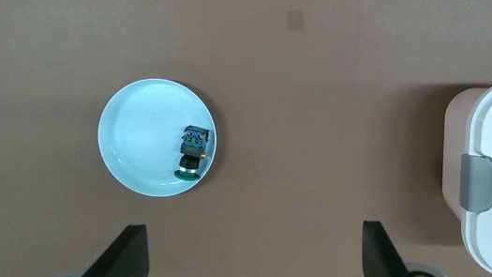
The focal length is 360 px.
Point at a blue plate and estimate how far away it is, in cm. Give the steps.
Pixel: (144, 119)
Edge pixels: (157, 79), (157, 196)
Apparent span = 196 - 79 = 117 px
Actual span ≈ 18.3 cm
Depth = focal length × actual span / apparent span = 360 × 18.3 / 117 = 56.3 cm
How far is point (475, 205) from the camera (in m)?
0.408
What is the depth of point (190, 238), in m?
0.587
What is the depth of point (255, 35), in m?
0.552
